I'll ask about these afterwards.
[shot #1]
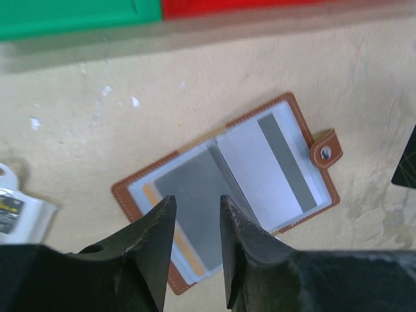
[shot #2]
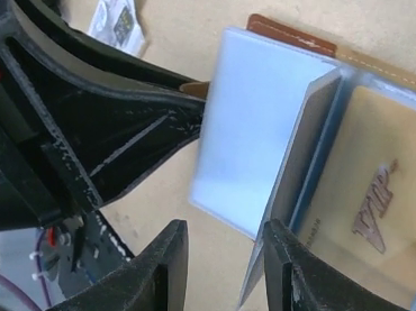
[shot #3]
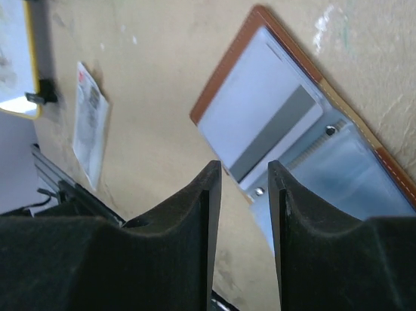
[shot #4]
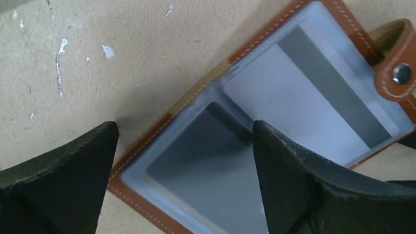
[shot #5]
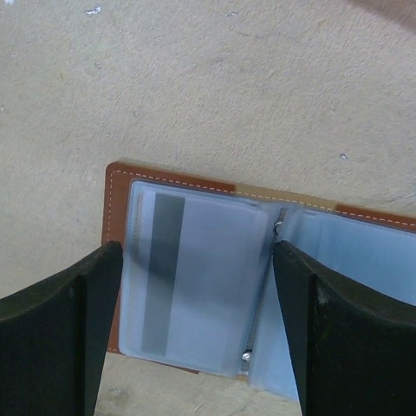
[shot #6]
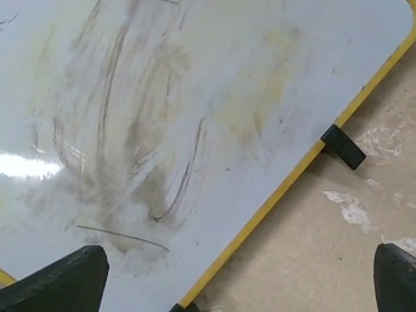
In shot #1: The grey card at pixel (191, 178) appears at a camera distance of 19.8 cm.
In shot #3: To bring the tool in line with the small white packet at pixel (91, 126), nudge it left.
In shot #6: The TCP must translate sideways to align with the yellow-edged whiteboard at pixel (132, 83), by 6.7 cm left.
